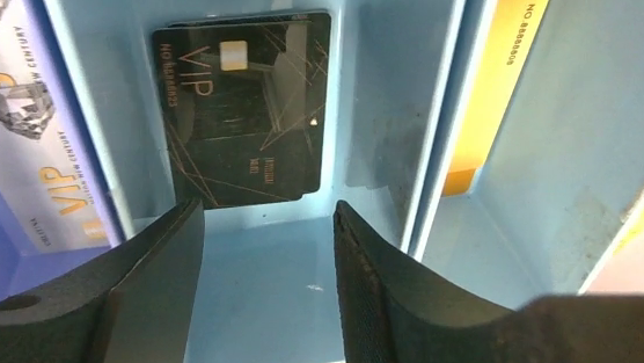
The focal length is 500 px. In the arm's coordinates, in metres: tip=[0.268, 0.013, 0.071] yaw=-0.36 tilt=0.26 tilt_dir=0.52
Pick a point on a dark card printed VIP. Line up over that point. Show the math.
Dark card printed VIP: pixel (242, 65)
Going straight down, the gripper lands at: (247, 120)
Error right in the picture ≈ 0.000 m
Error up in the picture ≈ 0.023 m
Picture right, in the arm's axes = (cos(yaw), sin(yaw)) = (cos(-0.36), sin(-0.36)) = (0.936, -0.352)
Picture up, in the arm's axes = (-sin(yaw), cos(yaw)) = (0.352, 0.936)
Move = error right × picture right + error up × picture up = 0.000 × (0.936, -0.352) + 0.023 × (0.352, 0.936) = (0.008, 0.022) m
Goal = tip + move = (0.268, 0.013) + (0.008, 0.022) = (0.276, 0.035) m
Length of the move = √(0.008² + 0.022²) = 0.023 m
Lined up before the move (within 0.02 m)? 0.023 ≥ 0.02, so no
